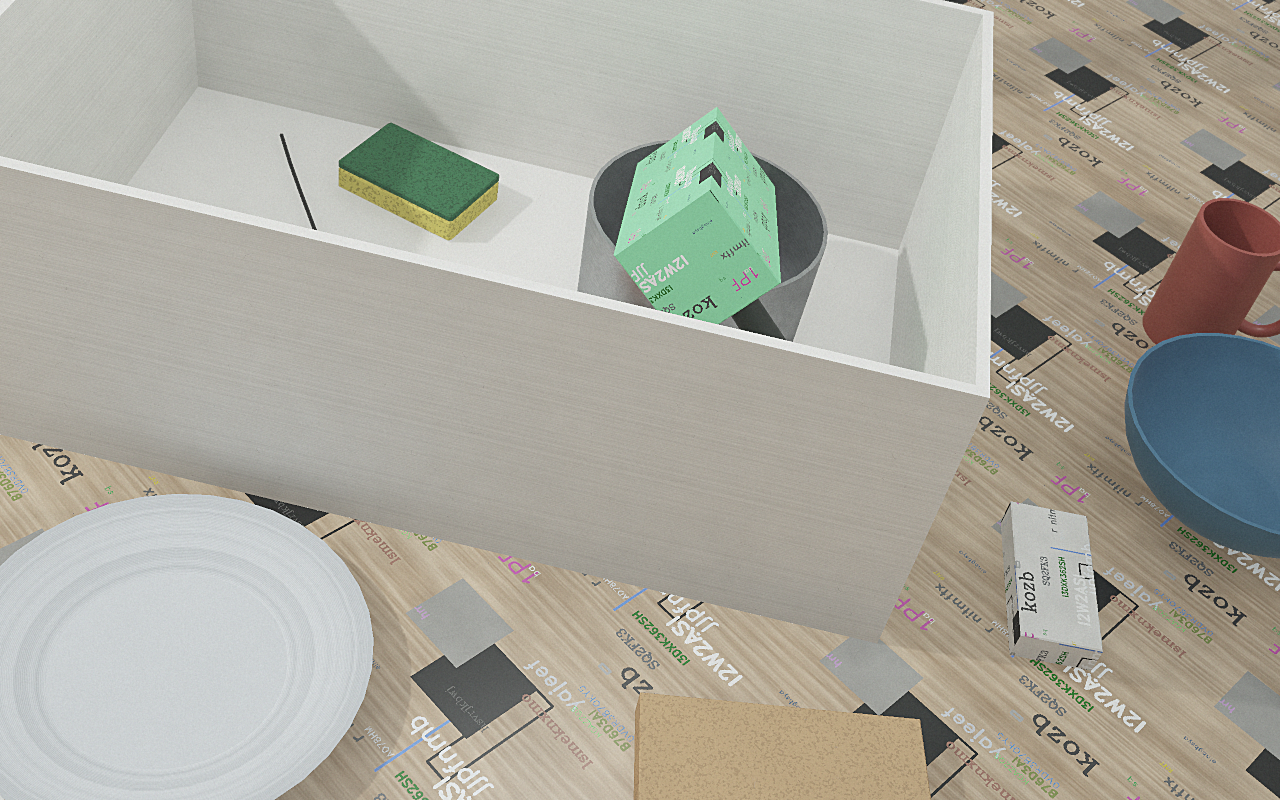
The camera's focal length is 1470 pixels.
Say the depth of the sponge located at (418, 180). Measure in cm. Approx. 111.9 cm
Distance of the sponge located at (418, 180) relative to the spot at pixel (1180, 511)? Measure in cm. Approx. 59.6 cm
Guess how far the spot at pixel (389, 234) is from the lens. Measure in cm. Approx. 111.0 cm
Distance of the spot at pixel (389, 234) relative to the spot at pixel (1002, 98)? Measure in cm. Approx. 61.5 cm
Checking: how far is the box located at (701, 225) from the plate located at (176, 654)? Measure in cm. Approx. 38.6 cm
Distance of the box located at (701, 225) from the lens? Measure in cm. Approx. 85.7 cm
Along the viewing direction, how far away is the plate located at (176, 654)? Measure in cm. Approx. 83.0 cm
Distance, the spot at pixel (550, 338) to the spot at pixel (672, 155)? Measure in cm. Approx. 26.2 cm
